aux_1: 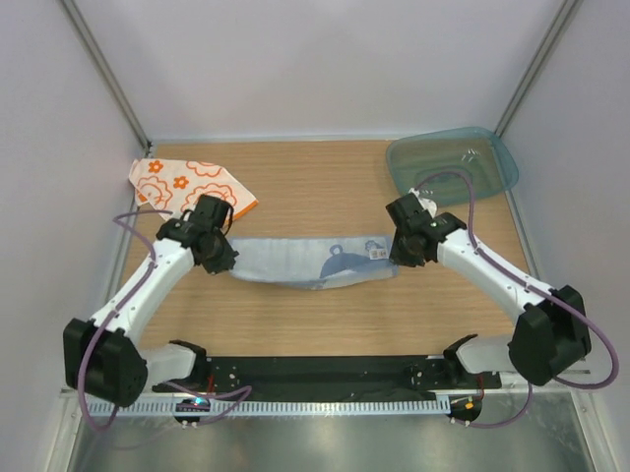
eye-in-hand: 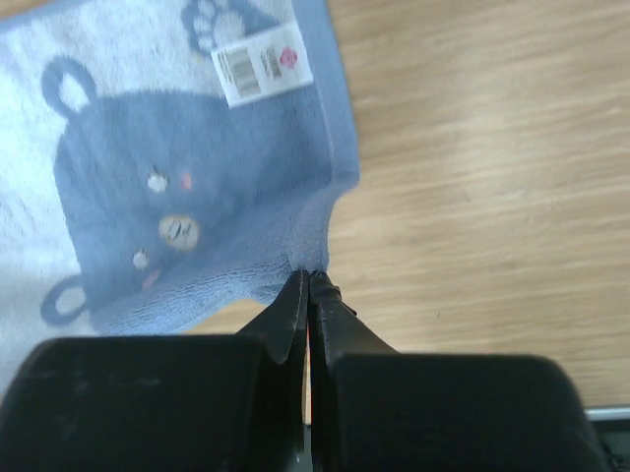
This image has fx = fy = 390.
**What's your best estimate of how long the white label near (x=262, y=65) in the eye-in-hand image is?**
It's about 2.0 inches long.

